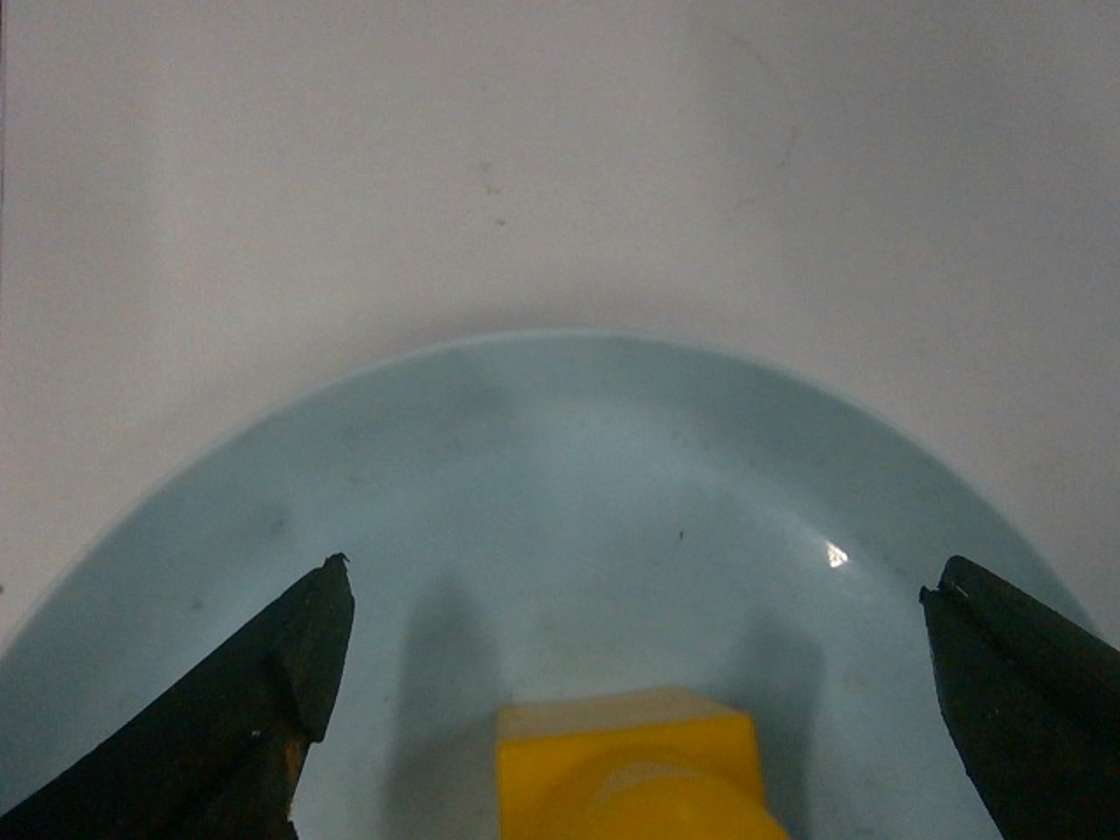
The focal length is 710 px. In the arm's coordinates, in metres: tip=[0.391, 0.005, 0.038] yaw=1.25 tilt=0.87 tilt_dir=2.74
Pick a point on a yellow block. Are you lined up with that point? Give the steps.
Yellow block: pixel (630, 770)
Spot straight below the gripper: (613, 610)
Error right in the image ≈ -0.005 m, after correcting for the viewing angle (in raw pixels, the point is right of the landing spot)
Error up in the image ≈ -0.021 m
Image right, in the arm's axes = (cos(yaw), sin(yaw)) = (cos(1.25), sin(1.25)) = (0.315, 0.949)
Image up, in the arm's axes = (-sin(yaw), cos(yaw)) = (-0.949, 0.315)
Move = error right × image right + error up × image up = -0.005 × (0.315, 0.949) + (-0.021) × (-0.949, 0.315) = (0.018, -0.011) m
New position = tip + move = (0.391, 0.005) + (0.018, -0.011) = (0.409, -0.006) m
Length of the move = √(0.018² + (-0.011)²) = 0.021 m
Lined up (within 0.02 m)? 0.021 ≥ 0.02, so no
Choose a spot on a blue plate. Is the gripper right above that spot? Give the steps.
Blue plate: pixel (578, 492)
Spot straight below the gripper: (613, 610)
Error right in the image ≈ -0.006 m
Error up in the image ≈ 0.021 m
Image right, in the arm's axes = (cos(yaw), sin(yaw)) = (cos(1.25), sin(1.25)) = (0.315, 0.949)
Image up, in the arm's axes = (-sin(yaw), cos(yaw)) = (-0.949, 0.315)
Move = error right × image right + error up × image up = -0.006 × (0.315, 0.949) + 0.021 × (-0.949, 0.315) = (-0.022, 0.001) m
New position = tip + move = (0.391, 0.005) + (-0.022, 0.001) = (0.369, 0.006) m
Length of the move = √((-0.022)² + 0.001²) = 0.022 m
Lined up (within 0.02 m)? 0.022 ≥ 0.02, so no
